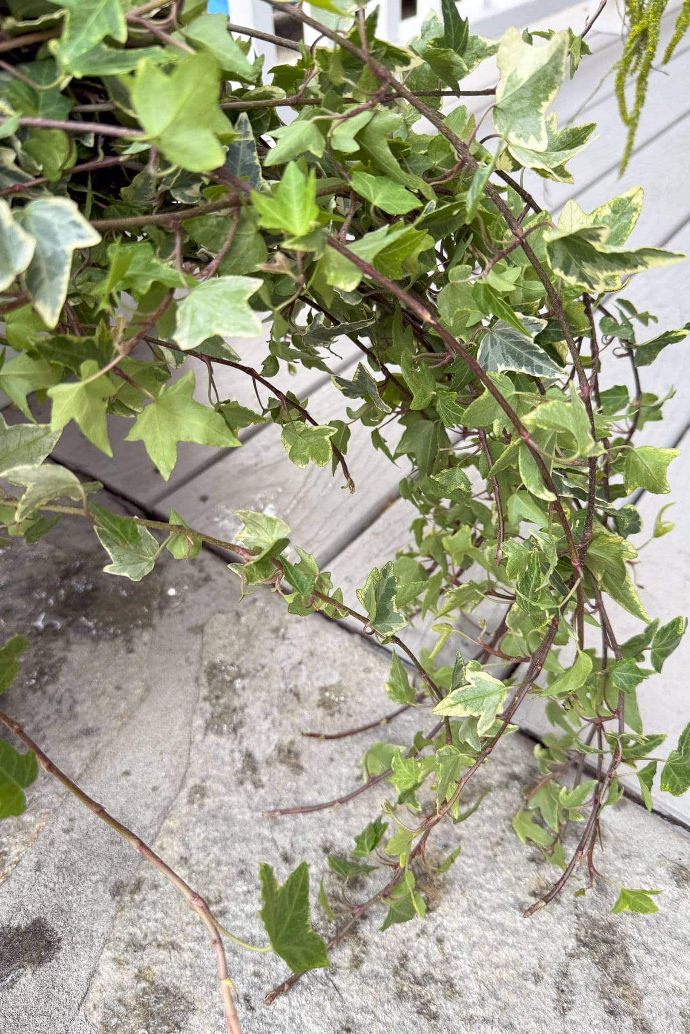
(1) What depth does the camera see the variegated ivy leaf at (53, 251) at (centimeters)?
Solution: Approx. 38.5 cm
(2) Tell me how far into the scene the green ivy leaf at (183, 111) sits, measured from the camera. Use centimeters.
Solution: Approx. 36.8 cm
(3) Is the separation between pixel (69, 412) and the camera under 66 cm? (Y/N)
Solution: Y
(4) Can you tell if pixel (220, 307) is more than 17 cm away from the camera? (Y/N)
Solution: Y
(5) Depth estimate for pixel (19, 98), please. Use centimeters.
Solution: Approx. 39.1 cm
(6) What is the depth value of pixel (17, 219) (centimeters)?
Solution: Approx. 38.8 cm
